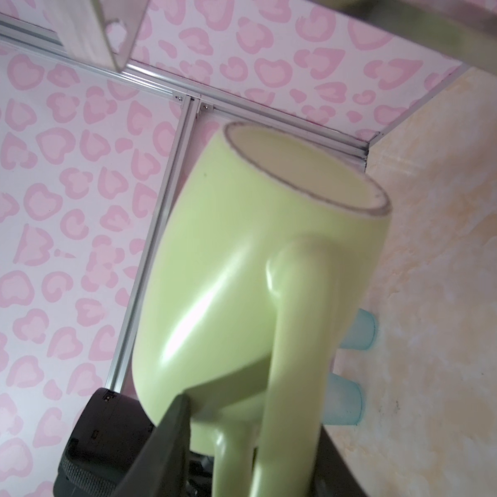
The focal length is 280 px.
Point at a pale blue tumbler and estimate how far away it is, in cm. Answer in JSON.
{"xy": [343, 411], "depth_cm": 40.7}
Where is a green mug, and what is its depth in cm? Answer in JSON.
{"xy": [271, 244], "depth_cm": 6.7}
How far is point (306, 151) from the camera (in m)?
0.096
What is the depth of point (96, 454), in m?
0.191
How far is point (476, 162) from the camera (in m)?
0.328
